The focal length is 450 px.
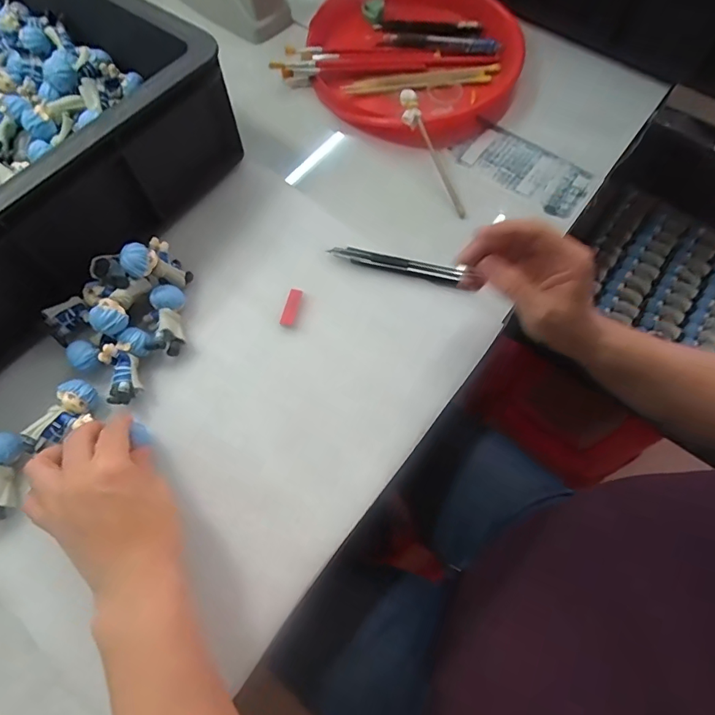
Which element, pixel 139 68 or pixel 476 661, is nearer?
pixel 476 661

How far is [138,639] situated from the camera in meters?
0.243

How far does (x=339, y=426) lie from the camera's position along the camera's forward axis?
0.372m

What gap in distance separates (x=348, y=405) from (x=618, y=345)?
0.214m

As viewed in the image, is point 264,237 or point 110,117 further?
point 264,237

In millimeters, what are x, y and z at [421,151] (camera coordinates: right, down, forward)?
(68, -218, 480)

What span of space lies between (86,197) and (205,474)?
0.243 m

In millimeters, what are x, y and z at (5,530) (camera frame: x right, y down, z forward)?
(-263, 130, 340)

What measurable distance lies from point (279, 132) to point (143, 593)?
50.0cm

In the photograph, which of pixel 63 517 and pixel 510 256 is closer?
pixel 63 517

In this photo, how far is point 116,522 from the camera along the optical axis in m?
0.260

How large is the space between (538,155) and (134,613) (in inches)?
21.35

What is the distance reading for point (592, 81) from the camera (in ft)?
1.996

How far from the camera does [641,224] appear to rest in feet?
2.560

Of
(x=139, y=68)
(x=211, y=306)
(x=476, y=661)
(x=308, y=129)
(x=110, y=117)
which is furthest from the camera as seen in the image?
(x=308, y=129)

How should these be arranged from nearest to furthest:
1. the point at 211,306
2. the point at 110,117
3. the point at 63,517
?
1. the point at 63,517
2. the point at 110,117
3. the point at 211,306

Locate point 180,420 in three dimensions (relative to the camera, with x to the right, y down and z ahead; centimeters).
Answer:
(-14.5, 5.1, 37.2)

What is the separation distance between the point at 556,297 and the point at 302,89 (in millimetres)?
404

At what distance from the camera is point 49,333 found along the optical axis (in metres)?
0.390

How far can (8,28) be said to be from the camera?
459 mm

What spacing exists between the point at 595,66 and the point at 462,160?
275mm

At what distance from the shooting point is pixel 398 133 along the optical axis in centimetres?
49.4

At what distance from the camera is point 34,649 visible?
12.27 inches
